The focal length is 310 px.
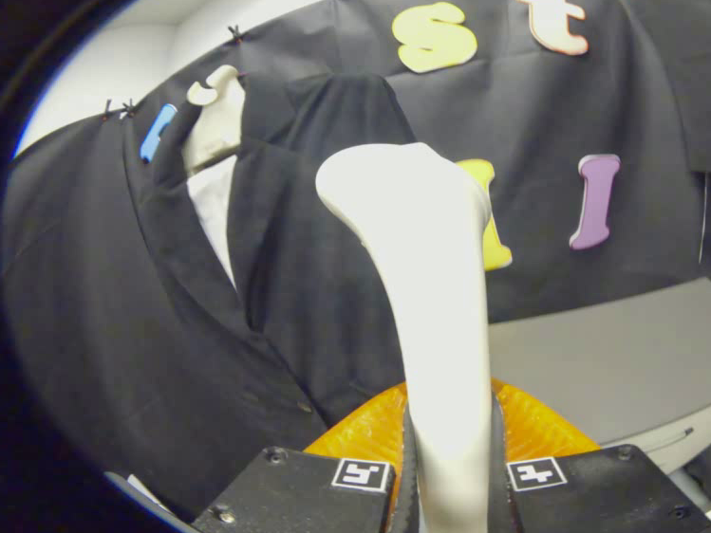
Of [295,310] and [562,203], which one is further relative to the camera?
[562,203]

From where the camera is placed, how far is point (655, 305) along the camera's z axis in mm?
341

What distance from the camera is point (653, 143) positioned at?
0.452 m

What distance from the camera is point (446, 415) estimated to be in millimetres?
96

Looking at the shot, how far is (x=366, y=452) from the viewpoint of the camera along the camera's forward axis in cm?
7.8

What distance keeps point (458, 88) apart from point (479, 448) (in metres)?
0.783

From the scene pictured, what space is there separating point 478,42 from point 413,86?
23.1 centimetres

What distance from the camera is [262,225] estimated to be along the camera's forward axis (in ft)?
0.968

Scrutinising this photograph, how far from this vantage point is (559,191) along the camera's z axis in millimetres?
615

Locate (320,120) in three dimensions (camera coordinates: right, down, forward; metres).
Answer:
(-0.048, -0.166, 0.280)

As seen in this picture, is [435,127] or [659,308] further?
[435,127]

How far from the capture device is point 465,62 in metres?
0.559

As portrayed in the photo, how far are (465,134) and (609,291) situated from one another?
679mm

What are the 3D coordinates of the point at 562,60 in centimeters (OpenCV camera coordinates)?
(45.7, -62.0, 46.3)

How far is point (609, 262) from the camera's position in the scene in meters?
0.642

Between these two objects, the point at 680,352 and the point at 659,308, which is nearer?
the point at 680,352

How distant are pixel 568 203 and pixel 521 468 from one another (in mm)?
789
